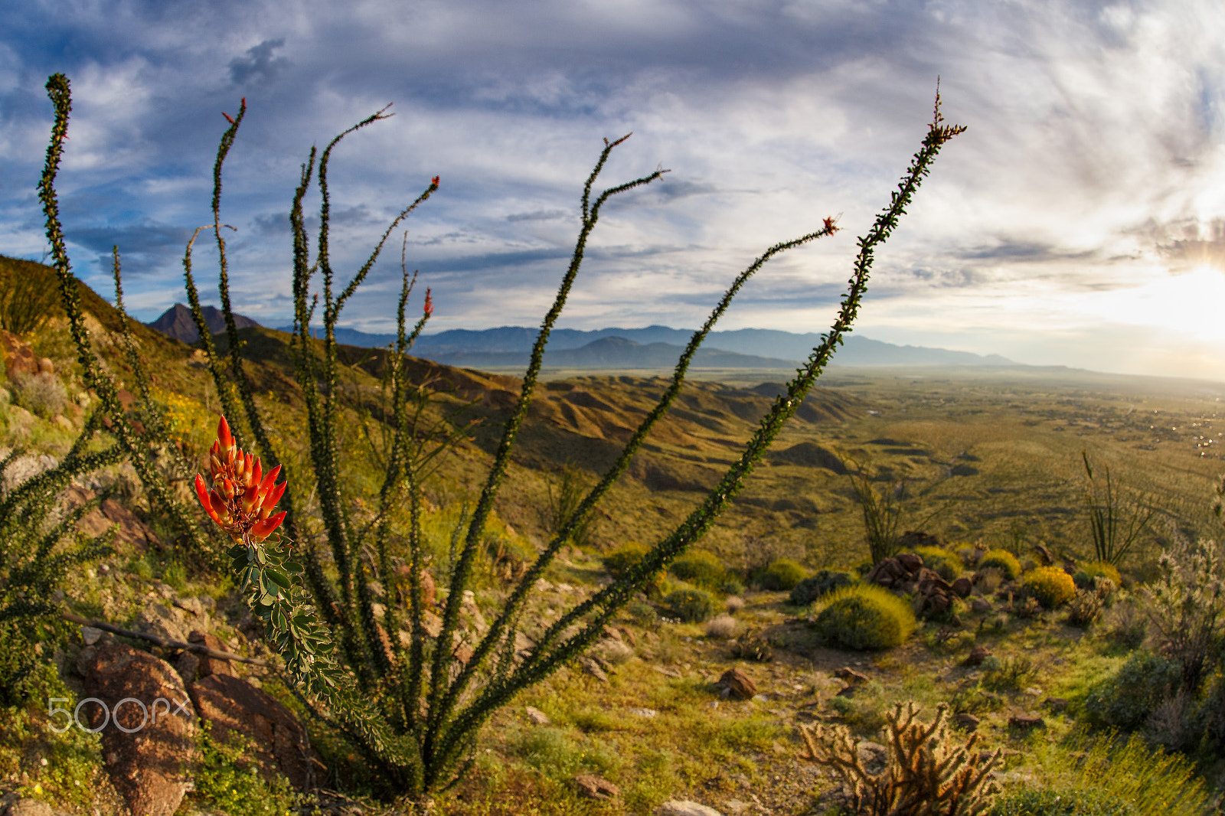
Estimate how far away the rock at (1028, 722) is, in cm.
578.9
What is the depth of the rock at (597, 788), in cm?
400.0
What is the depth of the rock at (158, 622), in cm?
354.3
